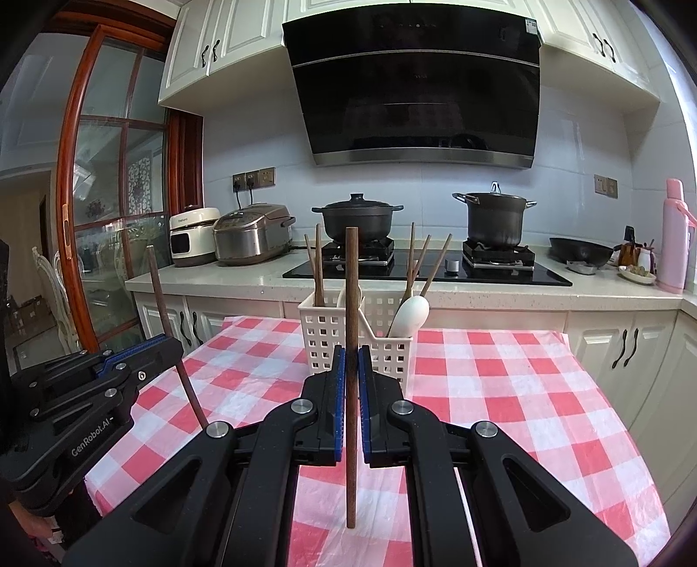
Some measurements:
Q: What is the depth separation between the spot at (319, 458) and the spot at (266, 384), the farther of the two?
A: 0.353 m
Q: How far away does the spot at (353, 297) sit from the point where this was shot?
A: 0.125 m
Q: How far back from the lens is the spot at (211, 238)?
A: 1.032 m
